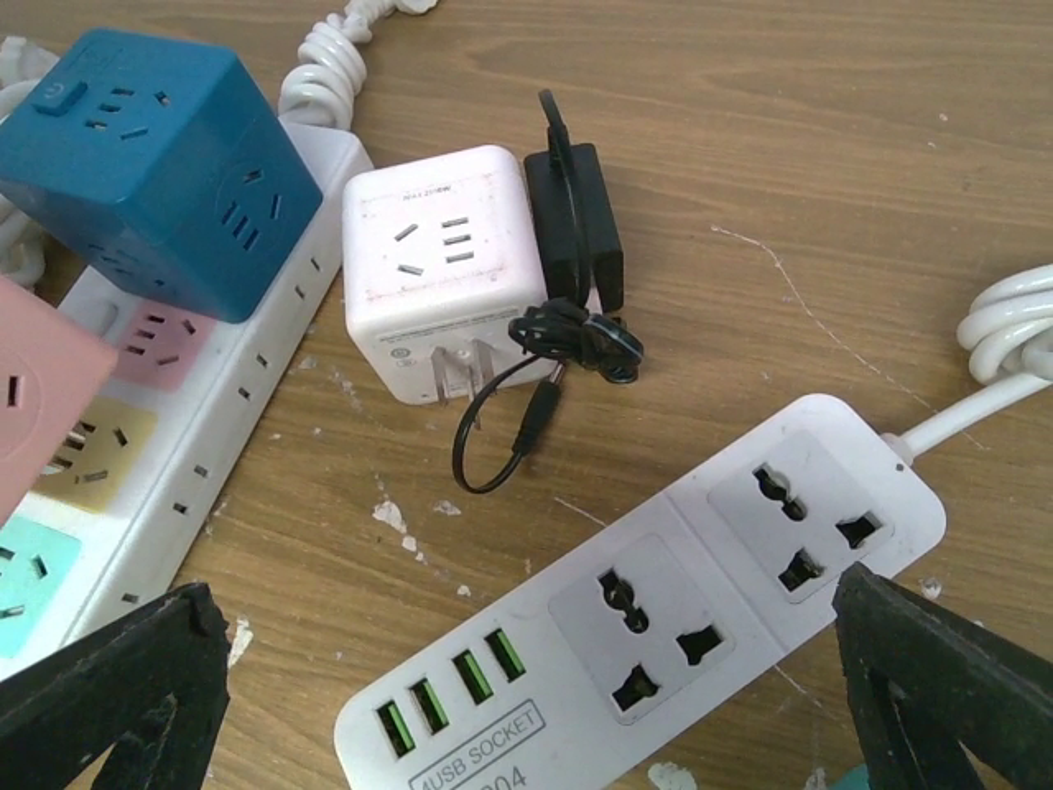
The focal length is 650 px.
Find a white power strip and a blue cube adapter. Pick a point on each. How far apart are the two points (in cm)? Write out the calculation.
White power strip: pixel (579, 673), depth ≈ 15.4 cm
Blue cube adapter: pixel (148, 152), depth ≈ 16.6 cm
Gap across the image ≈ 17.1 cm
Depth gap = 16.6 - 15.4 = 1.2 cm
Straight-line distance = √(gap across the image² + depth gap²) = √(17.1² + 1.2²) = 17.1 cm
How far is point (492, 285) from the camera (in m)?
0.17
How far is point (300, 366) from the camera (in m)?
0.24
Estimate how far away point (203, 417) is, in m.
0.20
